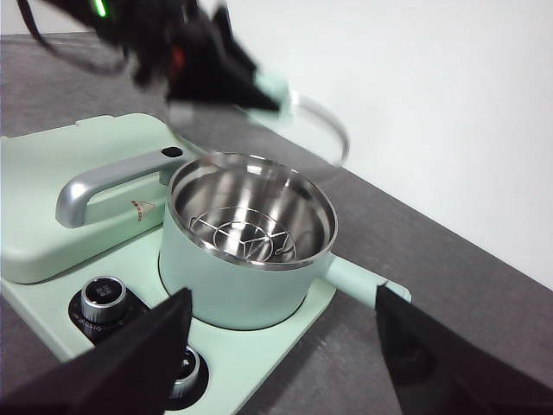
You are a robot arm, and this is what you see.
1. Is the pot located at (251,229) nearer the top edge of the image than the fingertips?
Yes
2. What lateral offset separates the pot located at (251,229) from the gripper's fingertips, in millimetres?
Left by 34 mm
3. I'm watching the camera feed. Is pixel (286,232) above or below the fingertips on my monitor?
Above
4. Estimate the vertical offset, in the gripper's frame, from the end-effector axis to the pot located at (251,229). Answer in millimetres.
Down by 98 mm
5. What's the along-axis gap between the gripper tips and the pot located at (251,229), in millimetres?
266 mm
